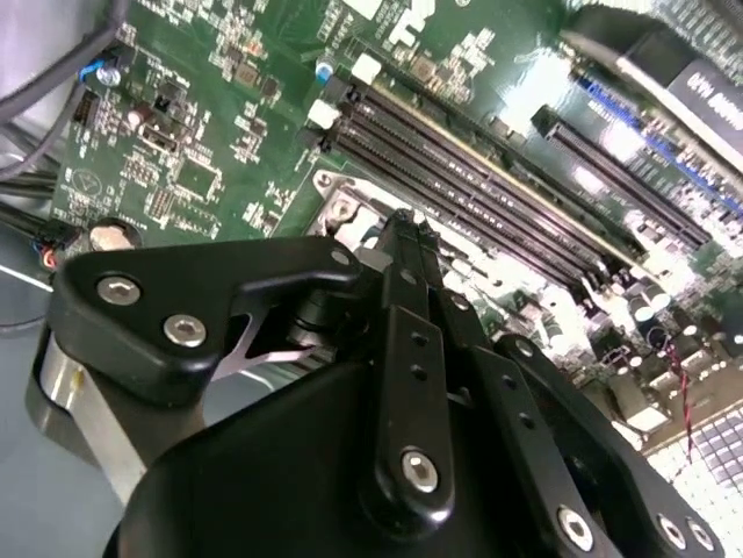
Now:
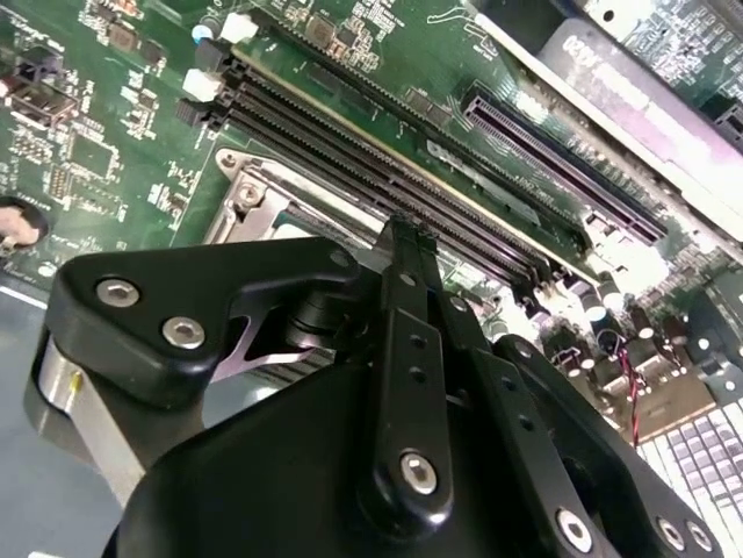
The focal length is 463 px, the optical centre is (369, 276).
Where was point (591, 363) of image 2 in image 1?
[639, 360]
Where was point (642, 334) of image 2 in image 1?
[687, 331]
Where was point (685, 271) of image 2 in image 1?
[722, 273]
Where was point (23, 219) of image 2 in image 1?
[125, 237]
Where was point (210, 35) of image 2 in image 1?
[332, 72]
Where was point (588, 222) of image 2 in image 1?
[639, 231]
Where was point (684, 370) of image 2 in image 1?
[723, 364]
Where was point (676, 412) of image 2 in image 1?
[720, 402]
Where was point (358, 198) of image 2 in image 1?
[439, 213]
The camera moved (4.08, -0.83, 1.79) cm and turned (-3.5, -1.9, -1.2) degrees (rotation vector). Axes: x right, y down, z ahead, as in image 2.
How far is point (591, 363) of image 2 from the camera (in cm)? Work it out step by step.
Match in image 1: (639, 360)
Lens distortion: small
Corrected for the turn = (639, 360) rotated by (3.5, 1.9, 1.2) degrees = (656, 338)
Parallax in x = 656 − 591 = 65 px
Pixels from centre = 656 − 369 = 287 px
Depth = (focal length × move right − pixels from centre × move ahead) / parallax = (463 × 4.08 − 287 × 1.79) / 65 = (1889.04 − 513.73) / 65 = 1375.31 / 65 = 21.2 cm
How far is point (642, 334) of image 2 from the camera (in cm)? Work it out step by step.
Match in image 1: (687, 331)
Lens distortion: small
Corrected for the turn = (687, 331) rotated by (3.5, 1.9, 1.2) degrees = (707, 310)
Parallax in x = 707 − 642 = 65 px
Pixels from centre = 707 − 369 = 338 px
Depth = (focal length × move right − pixels from centre × move ahead) / parallax = (463 × 4.08 − 338 × 1.79) / 65 = (1889.04 − 605.02) / 65 = 1284.02 / 65 = 19.8 cm
